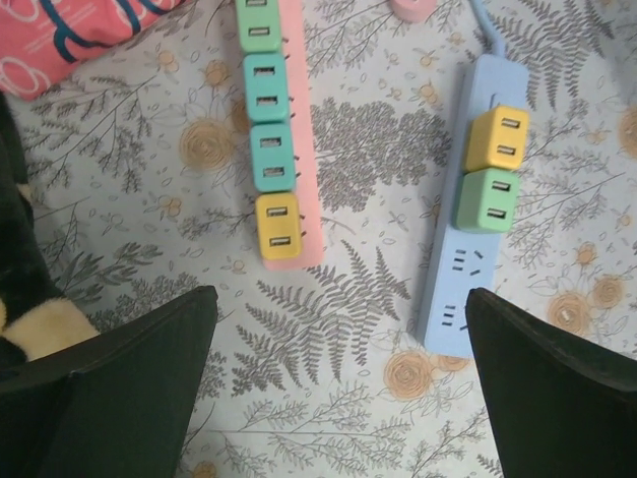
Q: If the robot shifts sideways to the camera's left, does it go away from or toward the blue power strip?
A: away from
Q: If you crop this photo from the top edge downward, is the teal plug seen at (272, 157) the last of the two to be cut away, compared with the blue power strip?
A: no
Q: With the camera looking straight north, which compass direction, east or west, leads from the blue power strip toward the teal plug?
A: west
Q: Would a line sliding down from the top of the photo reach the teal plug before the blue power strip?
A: yes
